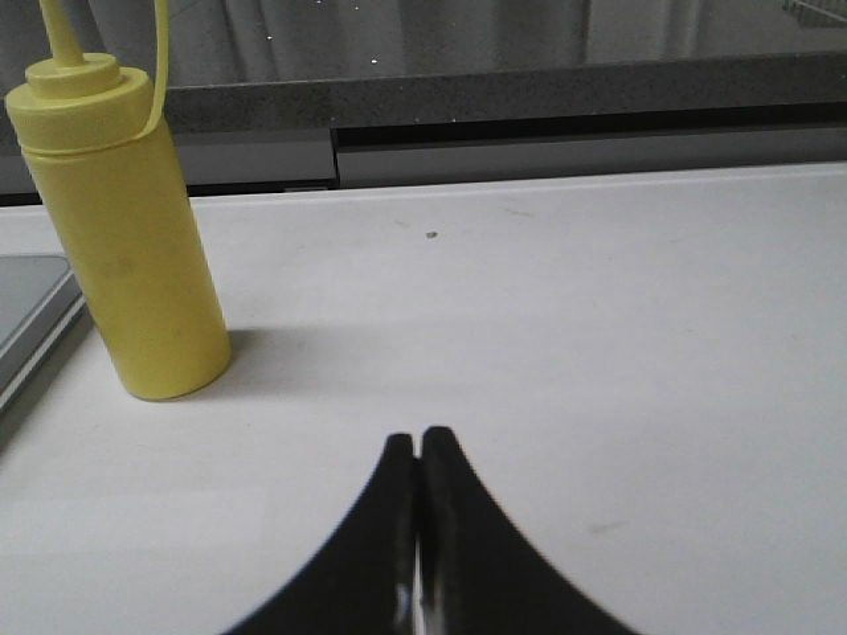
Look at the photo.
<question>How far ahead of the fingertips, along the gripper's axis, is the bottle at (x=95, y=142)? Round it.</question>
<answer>about 18 centimeters</answer>
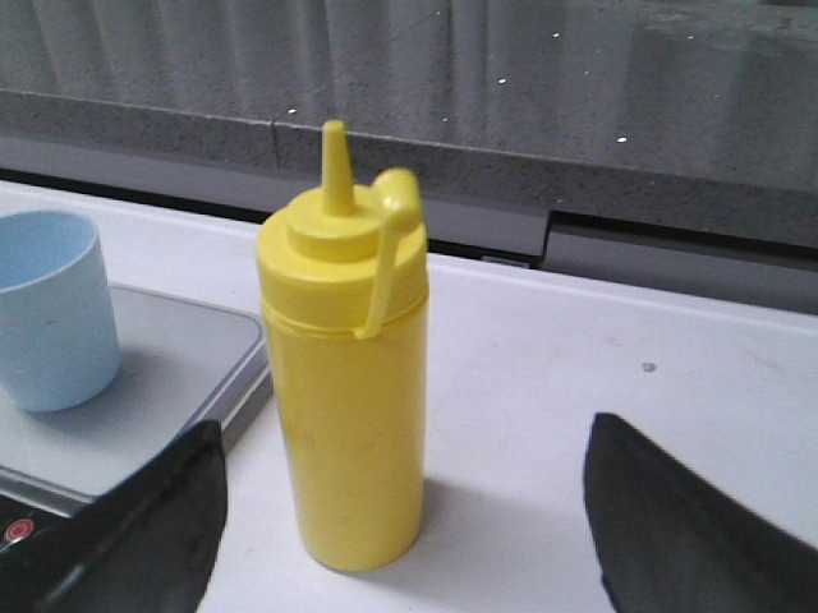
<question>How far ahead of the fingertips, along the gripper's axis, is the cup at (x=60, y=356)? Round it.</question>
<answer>about 17 centimeters</answer>
